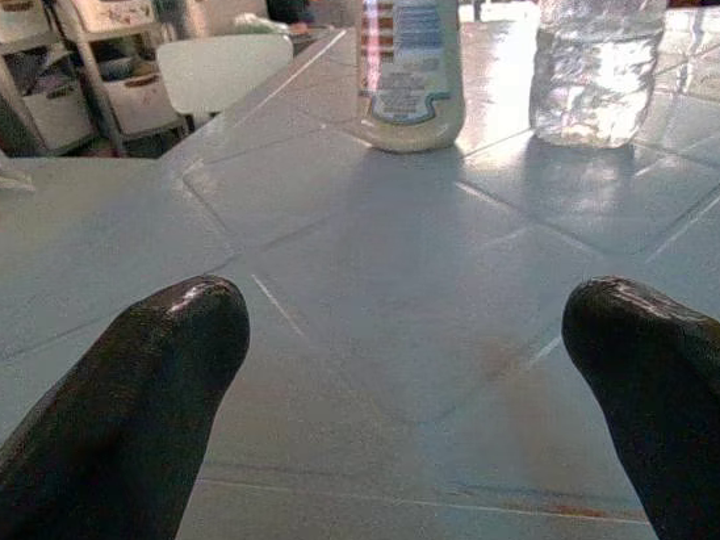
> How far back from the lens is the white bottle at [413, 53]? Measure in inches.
Approximately 10.6 inches.
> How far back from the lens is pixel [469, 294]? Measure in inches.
Approximately 7.1 inches.
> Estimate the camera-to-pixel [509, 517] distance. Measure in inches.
Approximately 4.4 inches.
